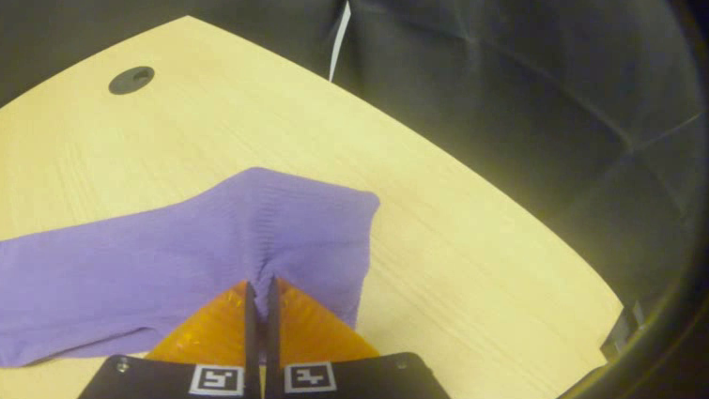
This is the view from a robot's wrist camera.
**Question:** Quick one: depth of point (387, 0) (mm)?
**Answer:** 423mm

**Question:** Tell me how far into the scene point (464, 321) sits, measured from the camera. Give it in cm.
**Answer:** 17.5cm

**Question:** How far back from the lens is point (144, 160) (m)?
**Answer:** 0.195m

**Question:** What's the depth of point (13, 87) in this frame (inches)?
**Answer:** 7.1in

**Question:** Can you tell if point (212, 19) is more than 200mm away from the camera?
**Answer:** Yep

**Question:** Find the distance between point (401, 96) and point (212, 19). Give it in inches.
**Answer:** 15.4in

